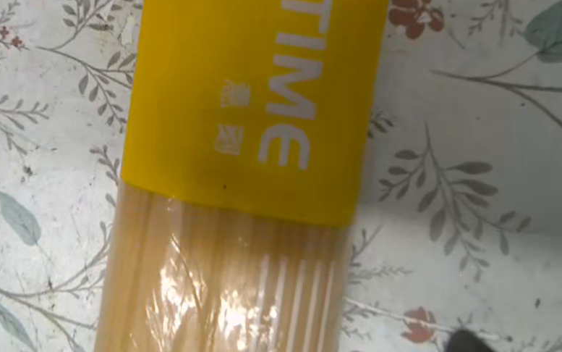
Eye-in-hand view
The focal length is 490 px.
distance from camera to pixel column 530, row 80? Give it in centimeters. Digits only.
18.3
What is the depth value of pixel column 402, row 292? Give it in centimeters. Digits only.
19.4
Find the depth of pixel column 201, row 237. Give it in centimeters. Digits only.
16.9
